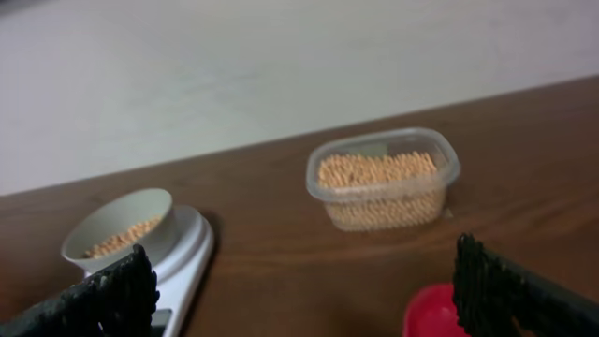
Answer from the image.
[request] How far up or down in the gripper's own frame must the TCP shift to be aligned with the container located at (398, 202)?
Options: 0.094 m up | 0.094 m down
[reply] 0.094 m down
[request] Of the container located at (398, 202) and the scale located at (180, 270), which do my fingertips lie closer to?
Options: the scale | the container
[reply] the container
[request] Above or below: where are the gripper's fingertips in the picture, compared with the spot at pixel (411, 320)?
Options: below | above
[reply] above
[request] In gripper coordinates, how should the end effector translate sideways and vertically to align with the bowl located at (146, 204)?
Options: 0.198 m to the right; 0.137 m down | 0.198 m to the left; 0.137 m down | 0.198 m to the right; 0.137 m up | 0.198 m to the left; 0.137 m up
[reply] 0.198 m to the left; 0.137 m down
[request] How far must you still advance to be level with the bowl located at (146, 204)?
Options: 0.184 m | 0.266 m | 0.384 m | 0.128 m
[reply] 0.266 m
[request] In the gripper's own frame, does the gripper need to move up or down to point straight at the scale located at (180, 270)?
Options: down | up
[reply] down
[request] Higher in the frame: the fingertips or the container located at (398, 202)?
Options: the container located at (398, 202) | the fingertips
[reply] the container located at (398, 202)
